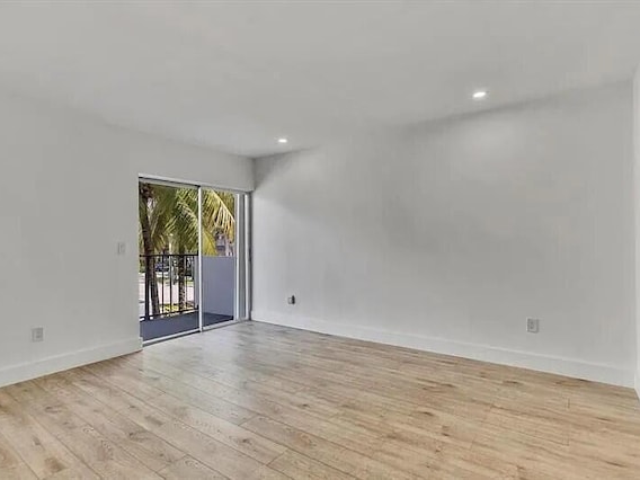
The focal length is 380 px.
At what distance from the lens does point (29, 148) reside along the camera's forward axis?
3382mm

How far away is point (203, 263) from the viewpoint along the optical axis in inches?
220

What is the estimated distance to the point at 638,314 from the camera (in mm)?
3060

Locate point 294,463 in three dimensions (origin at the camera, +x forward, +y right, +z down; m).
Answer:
(2.10, -0.14, 1.23)

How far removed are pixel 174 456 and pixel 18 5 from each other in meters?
2.63

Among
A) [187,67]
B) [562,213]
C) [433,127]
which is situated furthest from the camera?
[433,127]

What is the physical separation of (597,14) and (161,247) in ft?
17.0

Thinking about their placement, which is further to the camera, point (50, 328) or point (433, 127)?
point (433, 127)

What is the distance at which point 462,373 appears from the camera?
3.52 metres

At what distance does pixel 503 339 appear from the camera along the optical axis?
3759 millimetres

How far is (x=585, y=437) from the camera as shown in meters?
2.40

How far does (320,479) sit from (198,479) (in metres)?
0.63

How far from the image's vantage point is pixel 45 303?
3.48 m

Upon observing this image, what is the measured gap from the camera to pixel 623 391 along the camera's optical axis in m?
3.10

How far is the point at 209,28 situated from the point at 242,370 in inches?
111

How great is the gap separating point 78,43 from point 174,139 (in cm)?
223

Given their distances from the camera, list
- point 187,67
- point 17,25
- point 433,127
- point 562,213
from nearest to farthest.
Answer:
point 17,25, point 187,67, point 562,213, point 433,127

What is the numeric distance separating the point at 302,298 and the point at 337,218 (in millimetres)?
1233

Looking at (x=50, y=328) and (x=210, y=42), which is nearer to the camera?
(x=210, y=42)

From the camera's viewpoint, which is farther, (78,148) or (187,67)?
(78,148)

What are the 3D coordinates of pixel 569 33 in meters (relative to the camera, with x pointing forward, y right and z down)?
(2.40, 1.54, -1.28)

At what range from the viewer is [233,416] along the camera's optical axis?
265 centimetres

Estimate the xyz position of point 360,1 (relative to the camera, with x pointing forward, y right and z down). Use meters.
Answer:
(2.04, 0.21, -1.27)
